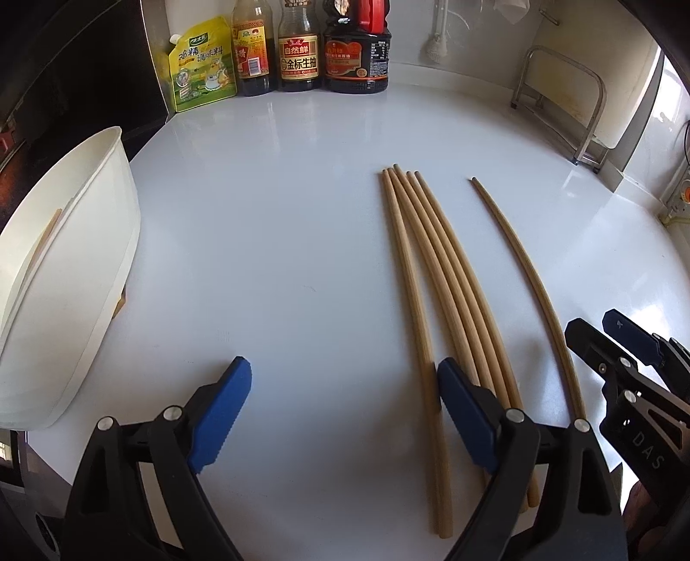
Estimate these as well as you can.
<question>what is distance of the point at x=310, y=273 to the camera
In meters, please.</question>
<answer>0.148 meters.</answer>
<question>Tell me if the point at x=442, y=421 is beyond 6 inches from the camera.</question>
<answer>nope</answer>
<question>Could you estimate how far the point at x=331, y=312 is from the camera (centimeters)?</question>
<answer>Somewhere near 13.6 centimeters.</answer>
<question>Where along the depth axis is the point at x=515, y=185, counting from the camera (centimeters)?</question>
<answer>About 20.5 centimeters from the camera.</answer>
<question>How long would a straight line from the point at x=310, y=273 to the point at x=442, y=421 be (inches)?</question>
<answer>Close to 4.1 inches.</answer>
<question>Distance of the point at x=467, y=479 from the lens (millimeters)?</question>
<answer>I'd say 91 millimeters.</answer>
